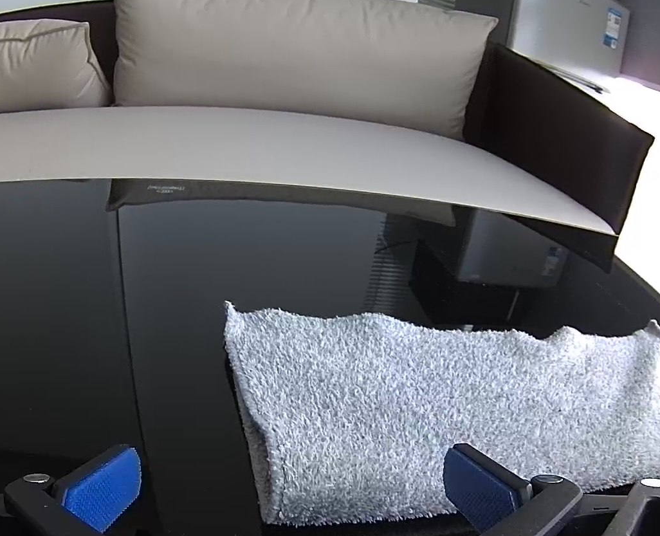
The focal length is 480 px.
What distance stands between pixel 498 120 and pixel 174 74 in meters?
0.855

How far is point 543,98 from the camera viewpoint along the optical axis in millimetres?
1042

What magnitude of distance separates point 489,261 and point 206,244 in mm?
236

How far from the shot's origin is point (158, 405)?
0.661ft

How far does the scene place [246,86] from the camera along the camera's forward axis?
1087 millimetres

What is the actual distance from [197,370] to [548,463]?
0.176 m

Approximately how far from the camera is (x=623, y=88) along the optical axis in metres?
1.372

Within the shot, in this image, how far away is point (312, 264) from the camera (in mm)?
343

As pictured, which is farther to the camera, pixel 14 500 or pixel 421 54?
pixel 421 54

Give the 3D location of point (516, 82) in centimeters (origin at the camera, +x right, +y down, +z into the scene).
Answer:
(50.2, -51.0, 115.5)

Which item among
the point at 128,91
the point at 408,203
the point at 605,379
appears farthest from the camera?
the point at 128,91

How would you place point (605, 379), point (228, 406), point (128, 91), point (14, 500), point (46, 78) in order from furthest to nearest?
point (128, 91) → point (46, 78) → point (605, 379) → point (228, 406) → point (14, 500)

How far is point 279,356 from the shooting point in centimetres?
23.7

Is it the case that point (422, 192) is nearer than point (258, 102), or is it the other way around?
point (422, 192)

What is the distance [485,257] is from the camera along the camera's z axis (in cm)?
40.7

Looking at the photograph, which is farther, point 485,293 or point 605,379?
point 485,293

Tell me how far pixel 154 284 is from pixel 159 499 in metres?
0.163

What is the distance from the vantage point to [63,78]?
935mm

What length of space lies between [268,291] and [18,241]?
213mm

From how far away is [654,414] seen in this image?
0.237 metres

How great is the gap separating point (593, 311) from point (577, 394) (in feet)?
0.456

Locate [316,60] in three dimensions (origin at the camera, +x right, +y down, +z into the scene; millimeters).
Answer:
(-25, -499, 1078)

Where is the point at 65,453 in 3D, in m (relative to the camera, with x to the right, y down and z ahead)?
(-0.110, 0.075, 0.167)
